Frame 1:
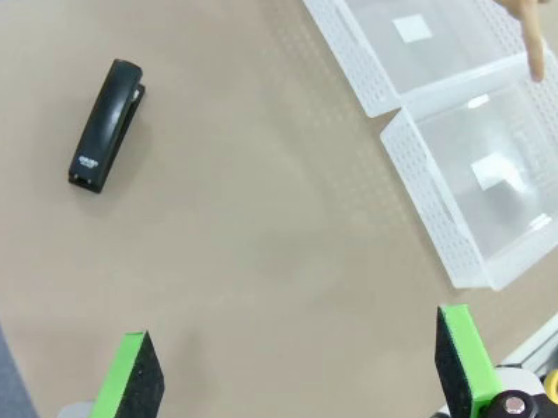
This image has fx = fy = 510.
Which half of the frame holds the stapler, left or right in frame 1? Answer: Left
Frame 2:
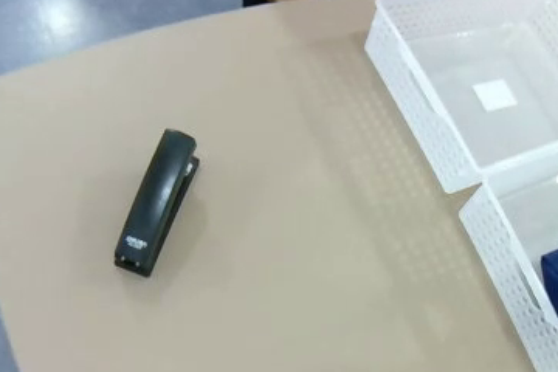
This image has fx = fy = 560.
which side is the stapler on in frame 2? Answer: Left
